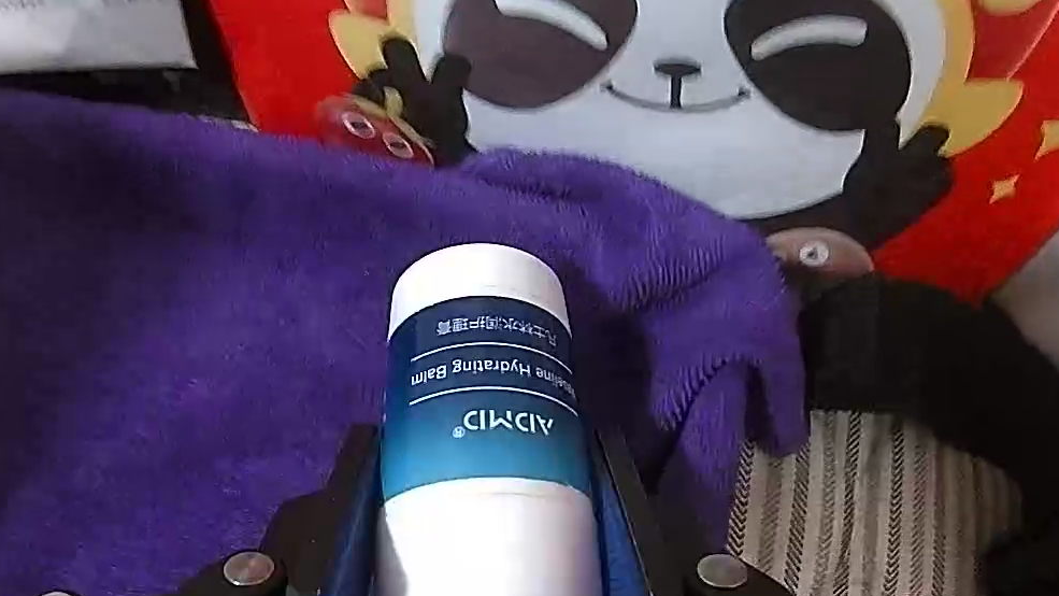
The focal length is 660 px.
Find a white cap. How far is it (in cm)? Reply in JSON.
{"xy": [469, 269], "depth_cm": 11.8}
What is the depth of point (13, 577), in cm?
12.2
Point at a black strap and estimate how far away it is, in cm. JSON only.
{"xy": [941, 362], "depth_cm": 14.0}
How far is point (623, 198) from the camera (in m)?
0.134
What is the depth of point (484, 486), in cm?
9.1
